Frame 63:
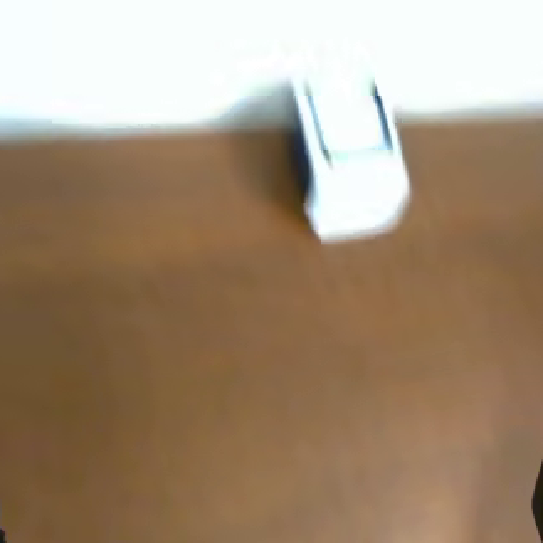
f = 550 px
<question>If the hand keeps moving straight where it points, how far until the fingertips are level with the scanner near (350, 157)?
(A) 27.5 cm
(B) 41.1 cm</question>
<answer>B</answer>
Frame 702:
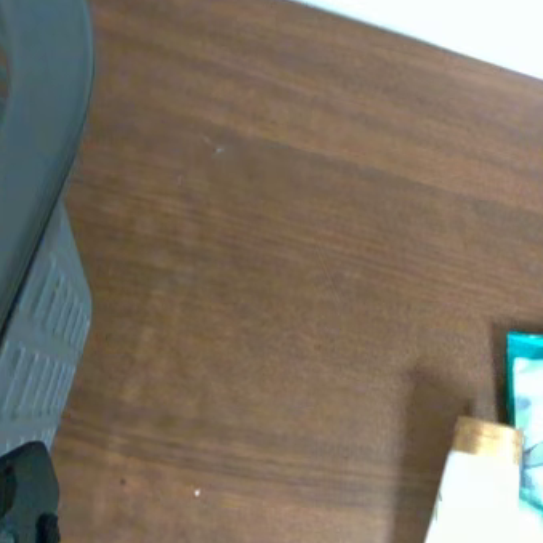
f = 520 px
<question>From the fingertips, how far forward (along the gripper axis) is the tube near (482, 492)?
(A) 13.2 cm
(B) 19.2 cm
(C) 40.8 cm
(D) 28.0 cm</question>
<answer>B</answer>
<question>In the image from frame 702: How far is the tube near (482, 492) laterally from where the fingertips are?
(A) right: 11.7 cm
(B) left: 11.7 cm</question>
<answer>A</answer>
